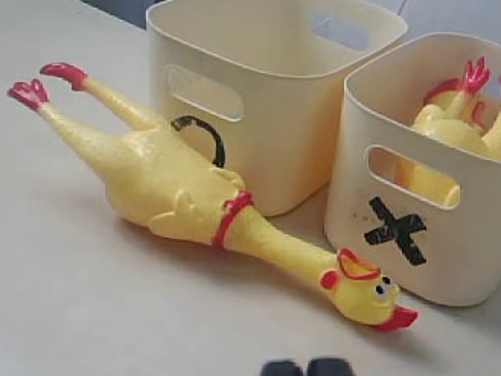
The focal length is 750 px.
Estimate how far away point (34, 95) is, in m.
0.61
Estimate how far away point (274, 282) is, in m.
0.59
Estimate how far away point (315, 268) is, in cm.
55.7
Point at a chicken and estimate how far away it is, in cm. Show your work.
Pixel: (163, 188)
Opposite edges: (20, 82), (369, 325)
Apparent size = sqrt((369 - 20)**2 + (325 - 82)**2) = 425 px
Physical size ~ 34.3 cm
Depth = focal length * physical size / apparent size = 750 * 34.3 / 425 = 60.5 cm
